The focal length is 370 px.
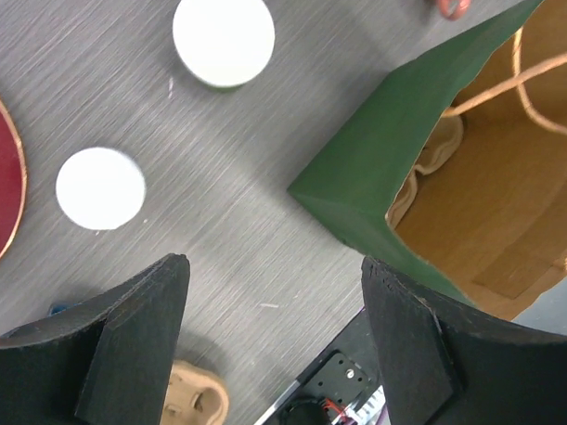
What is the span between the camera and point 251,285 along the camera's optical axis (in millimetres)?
465

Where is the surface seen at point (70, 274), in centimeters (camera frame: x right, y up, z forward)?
(-25.1, -7.3, 42.3)

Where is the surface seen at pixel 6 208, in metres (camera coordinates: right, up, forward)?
(-0.309, 0.005, 0.400)

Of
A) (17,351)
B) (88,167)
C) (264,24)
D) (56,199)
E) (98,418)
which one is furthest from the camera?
(56,199)

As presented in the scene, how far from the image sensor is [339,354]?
19.48 inches

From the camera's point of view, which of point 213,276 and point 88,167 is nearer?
point 88,167

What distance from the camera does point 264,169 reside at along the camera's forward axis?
0.453 m

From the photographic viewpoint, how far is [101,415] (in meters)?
0.076

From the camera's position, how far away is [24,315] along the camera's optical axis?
1.372ft

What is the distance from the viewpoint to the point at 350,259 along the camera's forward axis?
48.6cm

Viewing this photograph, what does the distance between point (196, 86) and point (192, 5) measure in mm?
122

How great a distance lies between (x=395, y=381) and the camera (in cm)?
10.6

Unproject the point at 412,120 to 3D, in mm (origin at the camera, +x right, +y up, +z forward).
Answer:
(87, 63, 247)

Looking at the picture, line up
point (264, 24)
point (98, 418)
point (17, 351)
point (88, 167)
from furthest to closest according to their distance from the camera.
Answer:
point (88, 167) > point (264, 24) > point (98, 418) > point (17, 351)

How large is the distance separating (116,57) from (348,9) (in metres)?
0.284

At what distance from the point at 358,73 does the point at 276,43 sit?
111mm

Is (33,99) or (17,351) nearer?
(17,351)

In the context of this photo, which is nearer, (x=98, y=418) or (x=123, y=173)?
(x=98, y=418)

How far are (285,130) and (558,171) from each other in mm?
281

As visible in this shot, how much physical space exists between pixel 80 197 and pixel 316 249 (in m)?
0.284

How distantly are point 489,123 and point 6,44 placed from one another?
538mm

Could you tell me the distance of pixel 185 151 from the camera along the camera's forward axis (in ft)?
1.424

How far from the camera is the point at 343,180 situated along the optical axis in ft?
0.976
